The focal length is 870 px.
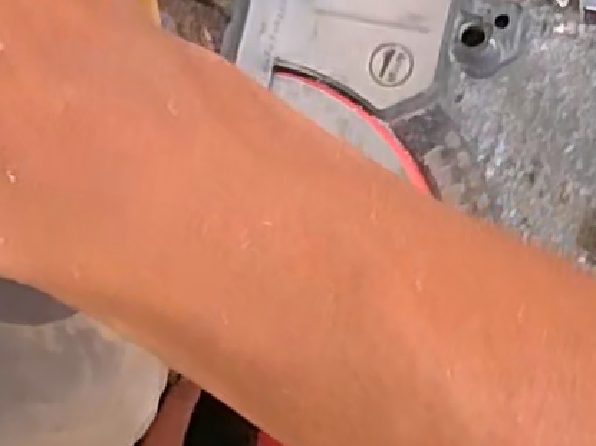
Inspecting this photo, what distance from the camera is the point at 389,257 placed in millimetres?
131

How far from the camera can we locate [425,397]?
0.420 feet

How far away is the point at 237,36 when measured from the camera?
50.1cm

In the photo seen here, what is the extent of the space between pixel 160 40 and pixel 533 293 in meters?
0.07

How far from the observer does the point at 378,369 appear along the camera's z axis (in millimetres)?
128

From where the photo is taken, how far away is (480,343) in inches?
5.00

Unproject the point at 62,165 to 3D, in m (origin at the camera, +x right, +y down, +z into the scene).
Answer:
(-0.032, -0.008, 0.131)

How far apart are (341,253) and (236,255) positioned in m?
0.01

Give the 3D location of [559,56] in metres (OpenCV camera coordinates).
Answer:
(0.178, -0.114, 0.569)

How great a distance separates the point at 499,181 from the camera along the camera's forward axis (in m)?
0.58

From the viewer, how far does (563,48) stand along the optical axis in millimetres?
568

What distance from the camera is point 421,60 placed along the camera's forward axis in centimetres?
52.3

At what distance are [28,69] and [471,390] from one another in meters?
0.08

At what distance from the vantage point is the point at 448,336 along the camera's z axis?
127mm

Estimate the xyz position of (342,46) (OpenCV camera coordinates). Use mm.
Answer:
(29, -110, 538)
